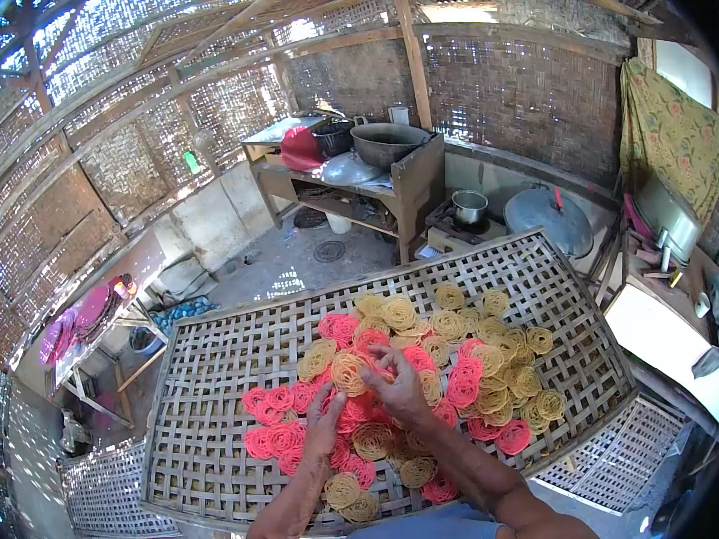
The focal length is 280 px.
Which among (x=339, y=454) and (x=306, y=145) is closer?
(x=339, y=454)

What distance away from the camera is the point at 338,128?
1.691m

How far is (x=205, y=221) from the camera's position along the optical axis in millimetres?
1960

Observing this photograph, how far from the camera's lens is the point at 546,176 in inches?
46.62

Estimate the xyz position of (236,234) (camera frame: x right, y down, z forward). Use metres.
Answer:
(-1.049, -0.304, 2.192)

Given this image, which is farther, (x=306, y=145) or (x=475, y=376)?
(x=306, y=145)

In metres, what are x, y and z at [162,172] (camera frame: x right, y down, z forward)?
(-1.420, -0.715, 1.544)

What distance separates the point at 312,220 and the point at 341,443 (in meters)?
2.101

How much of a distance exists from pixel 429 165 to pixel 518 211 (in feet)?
1.848

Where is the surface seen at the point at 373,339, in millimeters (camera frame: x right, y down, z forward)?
(30, 142, 553)

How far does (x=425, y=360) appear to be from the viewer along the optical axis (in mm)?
497

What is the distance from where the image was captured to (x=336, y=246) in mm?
2149

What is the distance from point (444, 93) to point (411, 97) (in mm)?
226

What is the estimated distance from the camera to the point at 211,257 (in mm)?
2096

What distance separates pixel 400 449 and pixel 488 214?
1.190 m

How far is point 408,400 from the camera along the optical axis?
0.362m

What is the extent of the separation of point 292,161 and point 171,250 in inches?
46.03

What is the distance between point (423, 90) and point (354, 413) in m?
1.611

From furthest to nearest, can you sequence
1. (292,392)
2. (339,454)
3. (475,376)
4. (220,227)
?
(220,227)
(292,392)
(475,376)
(339,454)

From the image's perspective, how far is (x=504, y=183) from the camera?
1338mm

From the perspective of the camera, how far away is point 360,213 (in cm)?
166.8

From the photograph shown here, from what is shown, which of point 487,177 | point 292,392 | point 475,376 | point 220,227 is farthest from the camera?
point 220,227

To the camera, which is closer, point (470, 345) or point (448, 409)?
point (448, 409)
